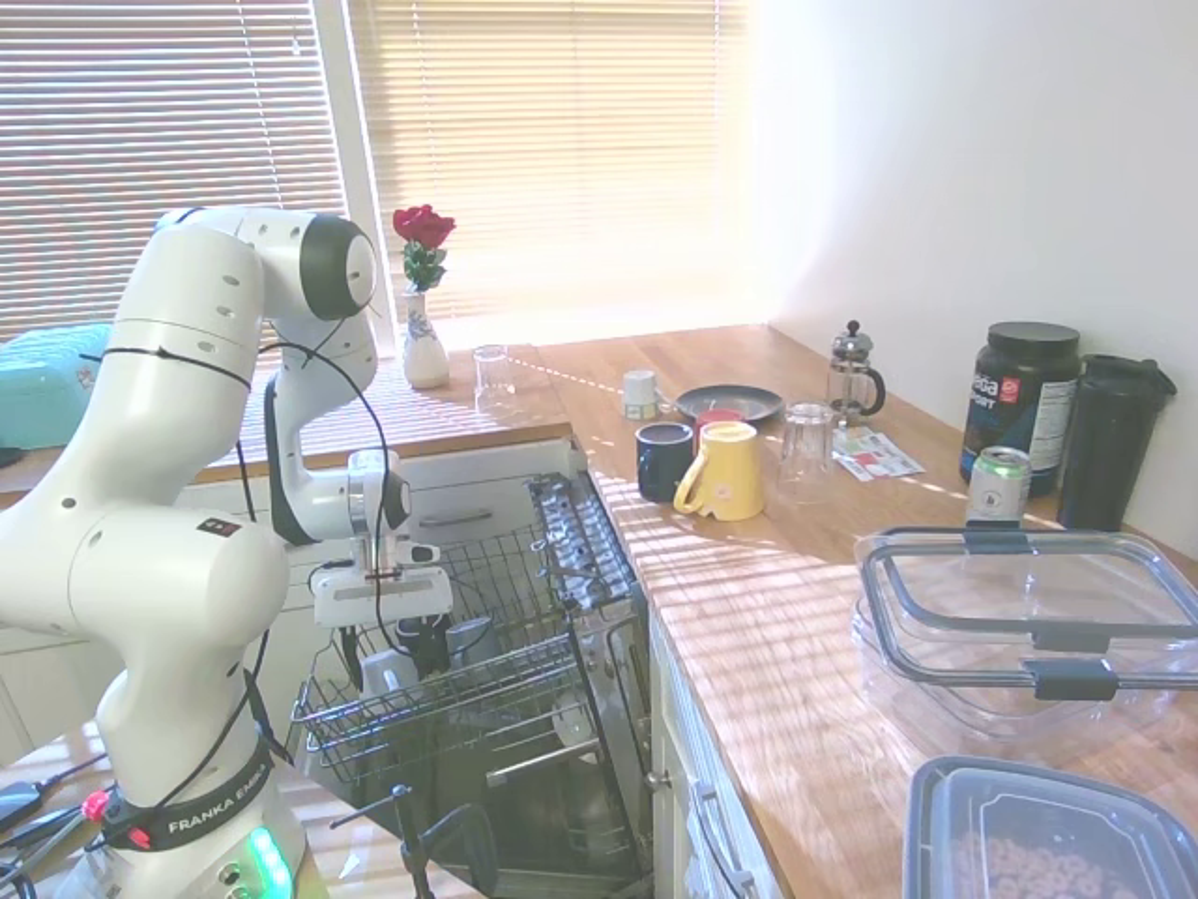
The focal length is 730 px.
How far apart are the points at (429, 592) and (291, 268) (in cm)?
57.4
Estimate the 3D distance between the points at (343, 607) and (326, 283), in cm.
55.9
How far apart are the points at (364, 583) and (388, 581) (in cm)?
3.5
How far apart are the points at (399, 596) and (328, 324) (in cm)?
45.5
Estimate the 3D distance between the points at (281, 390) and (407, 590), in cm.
37.3
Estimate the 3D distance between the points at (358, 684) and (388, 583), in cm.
15.1
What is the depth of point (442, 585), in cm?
111.5
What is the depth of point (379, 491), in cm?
99.5
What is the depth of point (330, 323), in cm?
82.1
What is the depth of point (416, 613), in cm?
110.6
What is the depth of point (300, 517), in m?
0.980
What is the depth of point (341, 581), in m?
1.081
